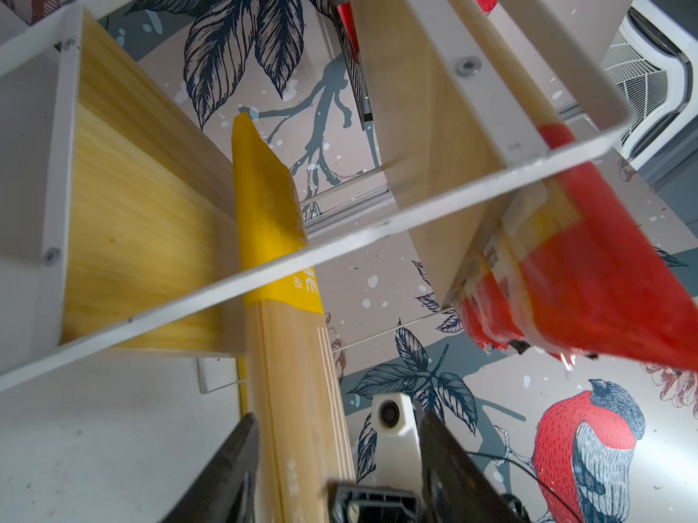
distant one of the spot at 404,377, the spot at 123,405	the spot at 404,377
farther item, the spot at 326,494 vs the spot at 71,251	the spot at 326,494
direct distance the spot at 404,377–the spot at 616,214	720 millimetres
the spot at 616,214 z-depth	92 millimetres
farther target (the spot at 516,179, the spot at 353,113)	the spot at 353,113
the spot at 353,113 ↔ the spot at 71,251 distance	610 millimetres
